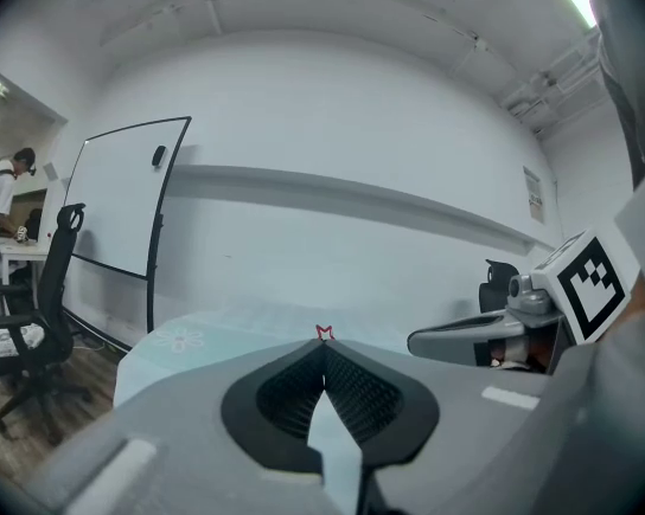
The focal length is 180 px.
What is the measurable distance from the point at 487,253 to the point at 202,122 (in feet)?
7.70

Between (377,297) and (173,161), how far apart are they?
4.633 ft

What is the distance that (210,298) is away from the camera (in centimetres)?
99.5

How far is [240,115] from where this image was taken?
88.3 centimetres

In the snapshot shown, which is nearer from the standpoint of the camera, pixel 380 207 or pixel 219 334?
pixel 219 334

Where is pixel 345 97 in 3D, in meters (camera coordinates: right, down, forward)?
(0.155, -1.070, 0.945)

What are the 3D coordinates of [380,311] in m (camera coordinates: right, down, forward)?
(0.364, 0.348, 1.083)

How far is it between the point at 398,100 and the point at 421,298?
1442 millimetres

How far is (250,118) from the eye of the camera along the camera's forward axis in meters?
0.89

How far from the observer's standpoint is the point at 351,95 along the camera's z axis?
37.38 inches

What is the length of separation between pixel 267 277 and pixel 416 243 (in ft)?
3.23

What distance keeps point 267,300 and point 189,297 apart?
0.53 metres

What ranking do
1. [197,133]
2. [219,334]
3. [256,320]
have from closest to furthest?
[219,334] < [256,320] < [197,133]

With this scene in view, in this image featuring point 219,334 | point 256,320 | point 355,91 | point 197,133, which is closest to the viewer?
point 219,334

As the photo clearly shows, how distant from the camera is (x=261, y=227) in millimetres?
1036

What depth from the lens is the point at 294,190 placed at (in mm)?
1058

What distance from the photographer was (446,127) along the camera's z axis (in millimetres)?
1011

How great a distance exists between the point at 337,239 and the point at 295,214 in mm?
293

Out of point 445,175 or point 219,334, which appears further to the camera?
point 445,175

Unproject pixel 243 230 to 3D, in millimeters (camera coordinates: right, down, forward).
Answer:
(-478, -165, 1026)

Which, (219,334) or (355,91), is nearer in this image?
(219,334)

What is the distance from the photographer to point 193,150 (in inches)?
33.55

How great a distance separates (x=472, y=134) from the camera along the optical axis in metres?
1.04
